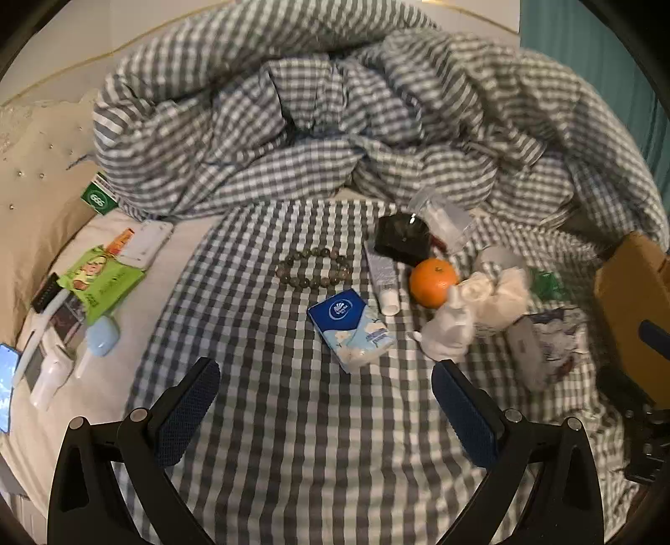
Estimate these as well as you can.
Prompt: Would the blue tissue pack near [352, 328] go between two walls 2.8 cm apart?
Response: No

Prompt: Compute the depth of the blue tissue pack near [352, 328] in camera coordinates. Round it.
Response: Looks like 23 cm.

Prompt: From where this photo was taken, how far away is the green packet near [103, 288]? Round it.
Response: Roughly 24 cm.

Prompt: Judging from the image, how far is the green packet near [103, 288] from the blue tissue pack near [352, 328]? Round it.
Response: Around 31 cm, point to point.

